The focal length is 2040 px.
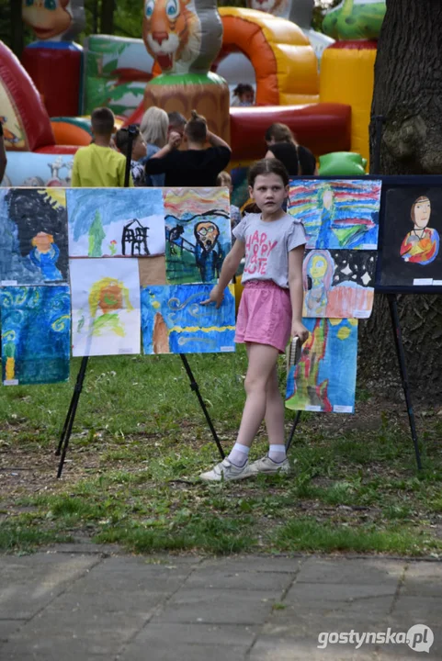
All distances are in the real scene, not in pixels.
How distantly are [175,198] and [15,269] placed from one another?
3.41ft

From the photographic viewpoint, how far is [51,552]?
8.98 m

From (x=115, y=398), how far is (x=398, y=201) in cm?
466

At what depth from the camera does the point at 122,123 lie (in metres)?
34.8

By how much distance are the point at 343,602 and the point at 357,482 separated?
136 inches

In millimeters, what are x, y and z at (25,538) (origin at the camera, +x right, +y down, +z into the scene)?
(-888, 944, 9267)

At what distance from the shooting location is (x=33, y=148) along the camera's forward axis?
1153 inches

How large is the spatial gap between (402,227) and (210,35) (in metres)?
20.2

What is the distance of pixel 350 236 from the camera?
11660 mm

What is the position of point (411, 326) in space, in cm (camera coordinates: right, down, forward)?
(133, -3, 1427)

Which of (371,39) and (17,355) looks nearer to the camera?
(17,355)

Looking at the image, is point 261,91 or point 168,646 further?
point 261,91

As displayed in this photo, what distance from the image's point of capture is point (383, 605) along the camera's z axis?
7.45 metres

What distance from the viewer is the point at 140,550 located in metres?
8.96

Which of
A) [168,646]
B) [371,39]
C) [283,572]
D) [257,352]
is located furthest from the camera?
[371,39]

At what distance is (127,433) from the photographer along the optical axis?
13819 mm

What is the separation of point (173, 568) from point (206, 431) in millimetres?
5364

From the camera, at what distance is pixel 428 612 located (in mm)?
7288

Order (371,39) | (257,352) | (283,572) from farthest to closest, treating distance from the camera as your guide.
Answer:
(371,39) → (257,352) → (283,572)

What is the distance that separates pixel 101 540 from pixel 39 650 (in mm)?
2462

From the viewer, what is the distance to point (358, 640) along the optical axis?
6847 mm

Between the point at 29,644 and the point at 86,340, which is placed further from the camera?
the point at 86,340

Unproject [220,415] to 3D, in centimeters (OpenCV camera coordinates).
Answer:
(-1, 60, 1450)
